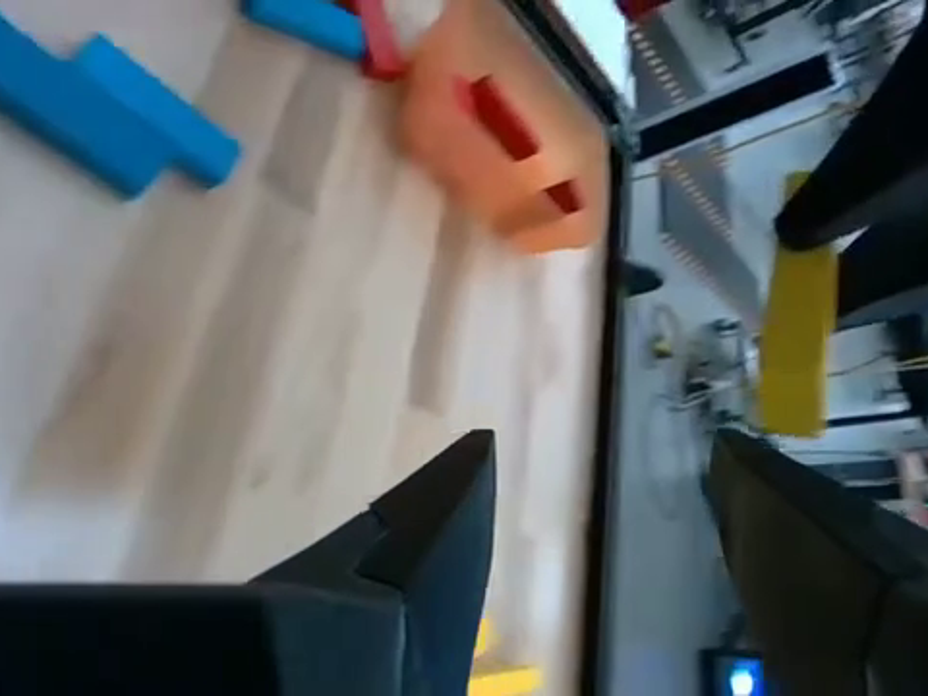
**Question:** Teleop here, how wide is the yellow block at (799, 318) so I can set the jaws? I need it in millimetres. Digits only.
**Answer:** 15

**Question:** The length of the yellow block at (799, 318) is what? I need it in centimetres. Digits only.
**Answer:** 4.7

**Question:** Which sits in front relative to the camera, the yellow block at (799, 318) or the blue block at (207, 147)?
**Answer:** yellow block

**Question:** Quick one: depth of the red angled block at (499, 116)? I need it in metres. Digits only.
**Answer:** 0.528

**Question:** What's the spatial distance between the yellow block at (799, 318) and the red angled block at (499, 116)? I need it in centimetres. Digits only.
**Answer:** 43.0

